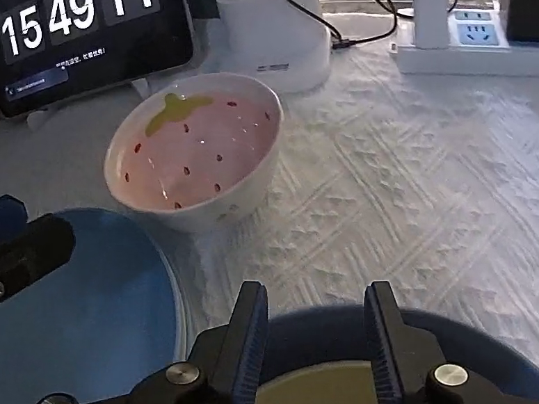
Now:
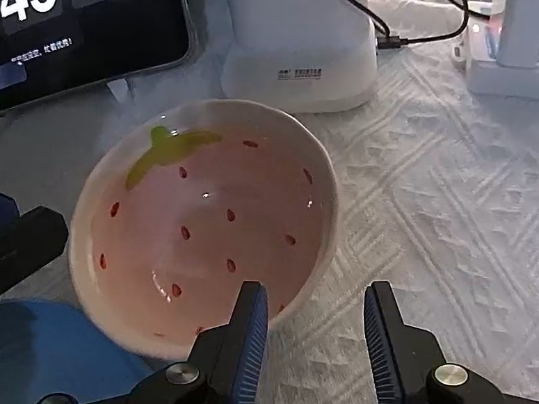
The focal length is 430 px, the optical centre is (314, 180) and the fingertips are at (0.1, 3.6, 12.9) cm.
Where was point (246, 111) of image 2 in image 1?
[229, 80]
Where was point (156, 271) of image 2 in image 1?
[166, 193]
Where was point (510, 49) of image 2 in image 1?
[422, 34]
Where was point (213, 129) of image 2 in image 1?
[207, 94]
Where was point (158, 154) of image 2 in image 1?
[169, 113]
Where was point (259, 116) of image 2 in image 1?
[238, 83]
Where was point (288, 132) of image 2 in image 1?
[256, 90]
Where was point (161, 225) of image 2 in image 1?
[170, 166]
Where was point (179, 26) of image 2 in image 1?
[185, 37]
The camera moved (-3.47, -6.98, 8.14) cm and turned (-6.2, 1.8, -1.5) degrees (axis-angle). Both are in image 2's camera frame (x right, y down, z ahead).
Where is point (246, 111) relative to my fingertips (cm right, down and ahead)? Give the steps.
Match in image 1: (229, 80)
Lens distortion: small
Corrected for the turn = (229, 80) rotated by (6.2, -1.8, 1.5) degrees = (215, 26)
Shift in y = 26 - 111 = -85 px
Pixels from centre = 26 - 180 = -154 px
Depth = (focal length · move down - pixels from centre · move ahead) / shift = (430 · (-6.98) - (-154) · 8.14) / (-85) = (-3001.4 - (-1253.56)) / (-85) = -1747.84 / (-85) = 20.6 cm
Right of the camera = (x - centre x) · depth / focal length = (246 - 314) · 20.6 / 430 = -3.3 cm
Down from the camera = (y - centre y) · depth / focal length = (111 - 180) · 20.6 / 430 = -3.3 cm
Offset = (right, down, depth) - fingertips = (-3.3, -3.3, 20.6) - (0.1, 3.6, 12.9) = (-3.4, -6.9, 7.7) cm
If I closed now, would that point be between the fingertips? no
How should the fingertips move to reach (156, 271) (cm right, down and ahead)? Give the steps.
Match in image 1: (166, 193)
Lens distortion: significant, but it mostly cancels in the depth
Corrected for the turn = (166, 193) rotated by (6.2, -1.8, 1.5) degrees = (151, 142)
Shift in y = 142 - 271 = -129 px
Pixels from centre = 142 - 180 = -38 px
Depth = (focal length · move down - pixels from centre · move ahead) / shift = (430 · (-6.98) - (-38) · 8.14) / (-129) = (-3001.4 - (-309.32)) / (-129) = -2692.08 / (-129) = 20.9 cm
Right of the camera ≈ -8.2 cm
Down from the camera ≈ 4.7 cm
Offset = (right, down, depth) - fingertips = (-8.2, 4.7, 20.9) - (0.1, 3.6, 12.9) = (-8.3, 1.1, 8.0) cm
If I closed now, would that point be between the fingertips? no
